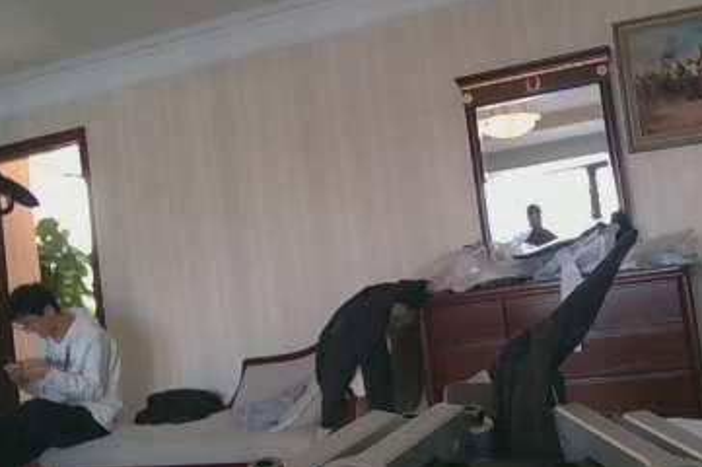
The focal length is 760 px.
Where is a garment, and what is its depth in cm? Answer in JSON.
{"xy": [82, 378], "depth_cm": 374.0}
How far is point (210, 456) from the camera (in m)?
3.357
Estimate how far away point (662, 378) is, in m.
3.021
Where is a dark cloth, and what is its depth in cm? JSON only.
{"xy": [39, 427], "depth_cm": 354.1}
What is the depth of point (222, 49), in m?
4.276
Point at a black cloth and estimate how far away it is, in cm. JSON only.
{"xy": [351, 341], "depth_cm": 304.5}
